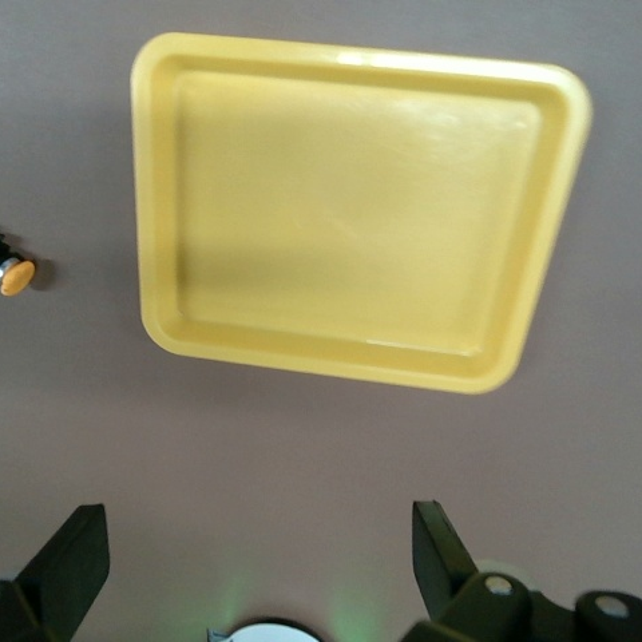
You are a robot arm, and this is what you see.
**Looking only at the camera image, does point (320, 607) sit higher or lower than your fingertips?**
lower

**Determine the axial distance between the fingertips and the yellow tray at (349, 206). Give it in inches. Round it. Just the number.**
11

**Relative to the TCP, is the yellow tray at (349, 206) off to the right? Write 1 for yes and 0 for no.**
1

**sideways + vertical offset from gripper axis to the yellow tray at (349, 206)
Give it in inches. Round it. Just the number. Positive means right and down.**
[2, -5]

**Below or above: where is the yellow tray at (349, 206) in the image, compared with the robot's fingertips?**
above

